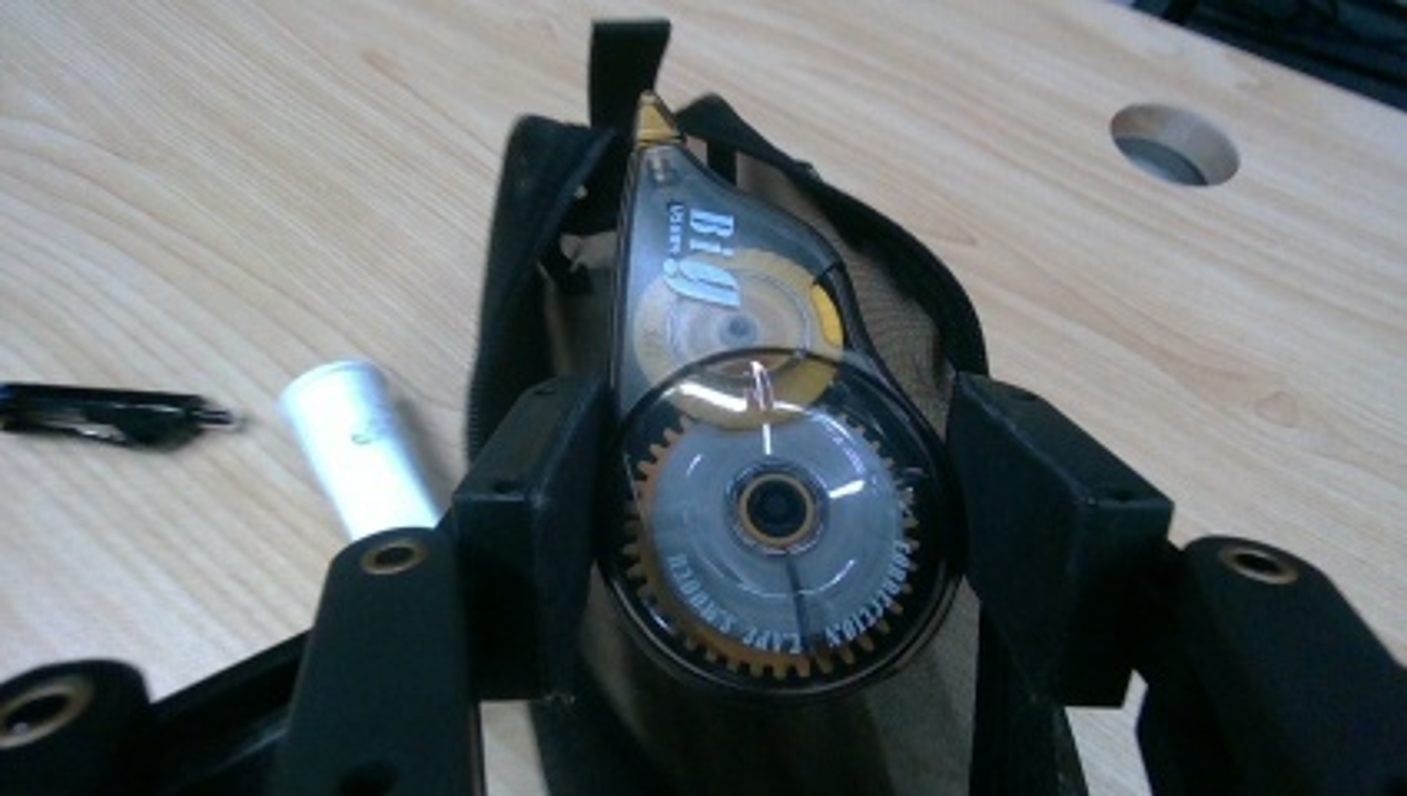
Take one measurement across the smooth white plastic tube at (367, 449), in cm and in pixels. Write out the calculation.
Real size ≈ 2.1 cm
Edge pixels: (317, 470), (403, 435)
Size in pixels = √((403 − 317)² + (470 − 435)²) = 93 px
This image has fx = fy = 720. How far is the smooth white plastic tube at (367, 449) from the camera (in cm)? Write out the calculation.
Distance from the camera = focal length × real size / size in pixels = 720 × 2.1 / 93 = 16.3 cm
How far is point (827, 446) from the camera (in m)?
0.09
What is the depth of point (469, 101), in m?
0.28
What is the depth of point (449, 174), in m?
0.25
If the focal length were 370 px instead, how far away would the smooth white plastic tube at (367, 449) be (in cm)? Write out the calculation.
Distance from the camera = focal length × real size / size in pixels = 370 × 2.1 / 93 = 8.4 cm
